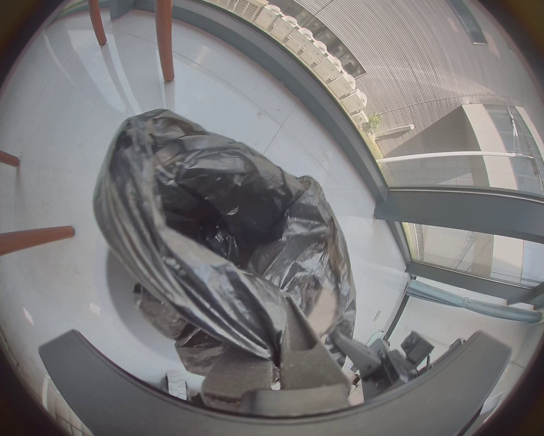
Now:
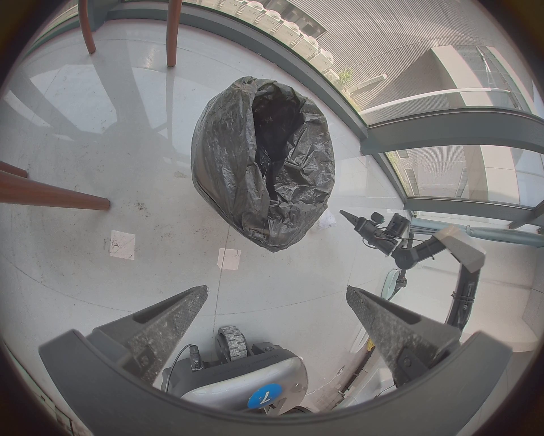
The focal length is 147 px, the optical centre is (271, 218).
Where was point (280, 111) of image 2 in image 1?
[257, 200]
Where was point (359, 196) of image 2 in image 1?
[359, 261]
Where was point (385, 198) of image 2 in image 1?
[387, 261]
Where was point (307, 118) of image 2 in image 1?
[295, 230]
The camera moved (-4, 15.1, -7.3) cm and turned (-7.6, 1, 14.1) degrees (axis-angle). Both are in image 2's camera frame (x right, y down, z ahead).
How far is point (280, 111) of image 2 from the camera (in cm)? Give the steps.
Same point in image 1: (257, 200)
Lens distortion: too large to triangulate
Depth: about 22.2 cm
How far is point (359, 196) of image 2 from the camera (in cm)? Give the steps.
Same point in image 1: (359, 261)
Lens distortion: too large to triangulate
Depth: about 79.6 cm
